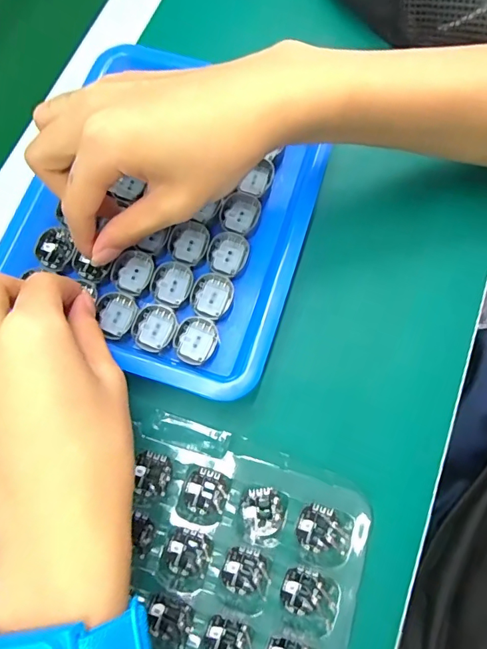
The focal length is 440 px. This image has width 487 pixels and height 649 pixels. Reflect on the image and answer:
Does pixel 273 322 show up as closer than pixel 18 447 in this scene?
No

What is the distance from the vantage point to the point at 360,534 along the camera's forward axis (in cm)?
21.8

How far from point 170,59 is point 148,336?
0.197m

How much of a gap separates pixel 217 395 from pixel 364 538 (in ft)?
0.330

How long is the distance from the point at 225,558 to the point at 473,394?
0.757ft

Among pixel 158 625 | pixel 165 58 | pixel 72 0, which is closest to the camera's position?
pixel 158 625

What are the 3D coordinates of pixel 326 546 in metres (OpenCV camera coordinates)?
(0.045, 0.119, 0.239)

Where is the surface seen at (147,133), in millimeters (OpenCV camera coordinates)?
(-43, -86, 198)

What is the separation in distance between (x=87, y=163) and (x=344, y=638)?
0.251m

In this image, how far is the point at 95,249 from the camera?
25.1 cm

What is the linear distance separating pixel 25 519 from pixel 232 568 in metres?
0.116

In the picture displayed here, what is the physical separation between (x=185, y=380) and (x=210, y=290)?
62 millimetres

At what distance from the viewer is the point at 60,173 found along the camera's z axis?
23.7 centimetres

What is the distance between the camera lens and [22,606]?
154 millimetres

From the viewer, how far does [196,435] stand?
25.1 cm

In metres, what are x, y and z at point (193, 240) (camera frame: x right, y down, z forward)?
(-0.032, -0.054, 0.283)

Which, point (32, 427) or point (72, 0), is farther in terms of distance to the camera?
point (72, 0)

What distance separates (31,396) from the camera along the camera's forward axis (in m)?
0.168

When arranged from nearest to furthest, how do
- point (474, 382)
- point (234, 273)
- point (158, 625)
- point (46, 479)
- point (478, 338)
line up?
point (46, 479) < point (158, 625) < point (234, 273) < point (474, 382) < point (478, 338)

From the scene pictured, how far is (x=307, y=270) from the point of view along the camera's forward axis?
1.018 feet

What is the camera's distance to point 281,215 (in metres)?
0.284

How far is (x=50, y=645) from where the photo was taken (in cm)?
13.6

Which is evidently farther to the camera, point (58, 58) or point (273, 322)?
point (58, 58)
